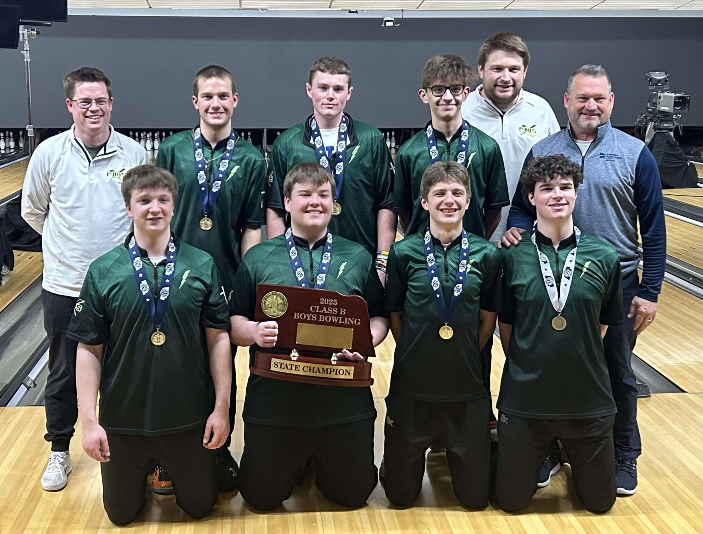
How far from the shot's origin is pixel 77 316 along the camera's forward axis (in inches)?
95.4

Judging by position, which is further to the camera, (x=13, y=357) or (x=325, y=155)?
(x=13, y=357)

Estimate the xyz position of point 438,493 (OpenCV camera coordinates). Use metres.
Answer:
(0.32, 0.84, 2.78)

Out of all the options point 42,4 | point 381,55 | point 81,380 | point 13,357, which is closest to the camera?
point 81,380

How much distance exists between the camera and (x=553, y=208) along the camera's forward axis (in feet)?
8.26

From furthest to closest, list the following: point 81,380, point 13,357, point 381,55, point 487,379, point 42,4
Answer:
point 381,55 > point 42,4 > point 13,357 > point 487,379 > point 81,380

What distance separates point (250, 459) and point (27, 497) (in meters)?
0.86

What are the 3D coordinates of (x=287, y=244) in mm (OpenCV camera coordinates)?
(-218, -79, 2568)

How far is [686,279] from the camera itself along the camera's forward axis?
5.68m

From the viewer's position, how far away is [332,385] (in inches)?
97.3

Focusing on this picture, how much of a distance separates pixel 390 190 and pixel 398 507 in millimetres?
1202

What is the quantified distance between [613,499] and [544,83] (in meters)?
7.25

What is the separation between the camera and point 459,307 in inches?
99.6

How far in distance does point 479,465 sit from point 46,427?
170 cm

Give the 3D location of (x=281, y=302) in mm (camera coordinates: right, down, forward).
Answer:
(-225, 114, 2398)

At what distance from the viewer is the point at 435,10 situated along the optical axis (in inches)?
342

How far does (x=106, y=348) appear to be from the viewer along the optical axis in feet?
8.14

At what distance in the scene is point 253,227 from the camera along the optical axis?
285 centimetres

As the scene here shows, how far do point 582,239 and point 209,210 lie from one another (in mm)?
1332

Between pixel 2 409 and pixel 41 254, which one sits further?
pixel 41 254

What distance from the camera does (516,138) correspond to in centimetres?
305

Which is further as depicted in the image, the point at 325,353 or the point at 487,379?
the point at 487,379

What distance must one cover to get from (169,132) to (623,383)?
7.30 m
